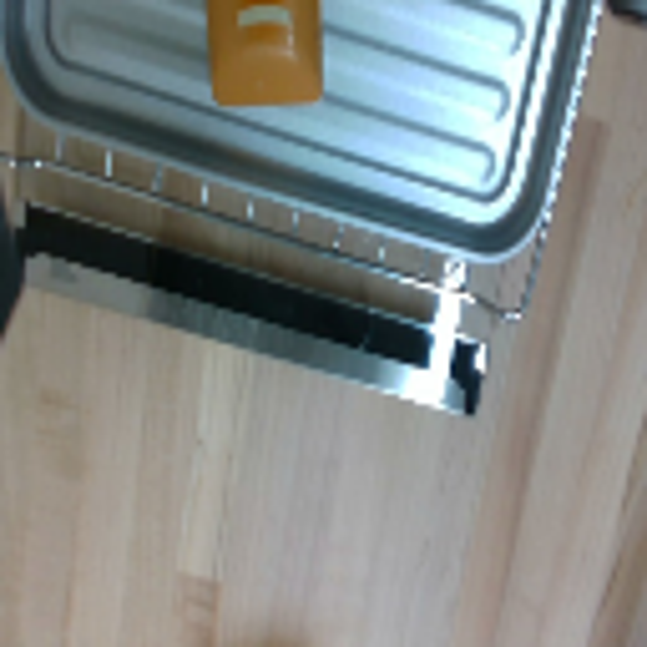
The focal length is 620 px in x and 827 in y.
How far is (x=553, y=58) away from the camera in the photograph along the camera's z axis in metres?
0.290

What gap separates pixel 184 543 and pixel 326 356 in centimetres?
15.0

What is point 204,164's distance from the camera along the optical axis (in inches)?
11.38

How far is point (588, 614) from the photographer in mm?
471

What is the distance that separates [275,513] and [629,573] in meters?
0.264

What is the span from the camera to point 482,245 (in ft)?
0.995

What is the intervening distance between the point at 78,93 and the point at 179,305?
0.357 feet

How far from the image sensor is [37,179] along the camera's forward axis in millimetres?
348

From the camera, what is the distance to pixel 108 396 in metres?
0.407

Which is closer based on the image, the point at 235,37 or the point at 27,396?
the point at 235,37

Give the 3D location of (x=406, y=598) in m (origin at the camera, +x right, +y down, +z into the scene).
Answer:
(0.060, 0.151, 0.456)

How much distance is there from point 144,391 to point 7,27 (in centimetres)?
18.9

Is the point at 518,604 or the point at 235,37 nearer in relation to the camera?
the point at 235,37

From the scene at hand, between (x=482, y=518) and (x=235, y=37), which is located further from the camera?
(x=482, y=518)

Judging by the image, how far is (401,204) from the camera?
304mm

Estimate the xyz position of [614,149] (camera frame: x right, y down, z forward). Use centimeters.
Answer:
(18.2, -8.1, 39.6)

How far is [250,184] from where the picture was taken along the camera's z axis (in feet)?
0.949

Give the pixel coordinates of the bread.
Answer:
(265,48)
